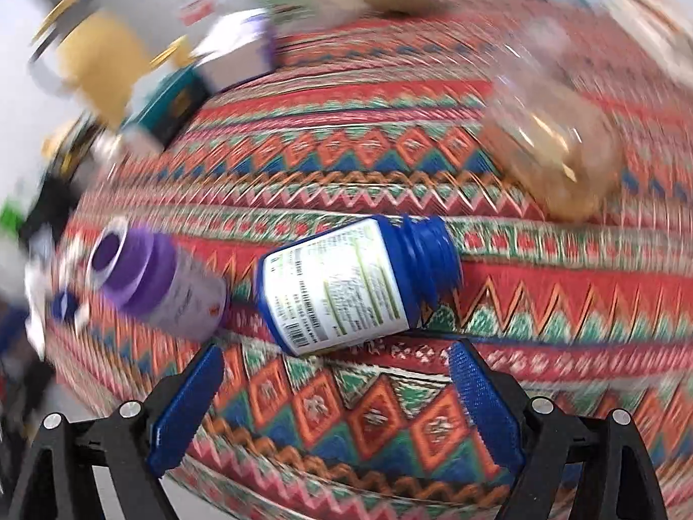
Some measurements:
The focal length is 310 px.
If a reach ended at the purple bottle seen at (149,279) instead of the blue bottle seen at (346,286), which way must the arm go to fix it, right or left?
Right
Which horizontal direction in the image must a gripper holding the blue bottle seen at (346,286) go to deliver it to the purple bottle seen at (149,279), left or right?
Left
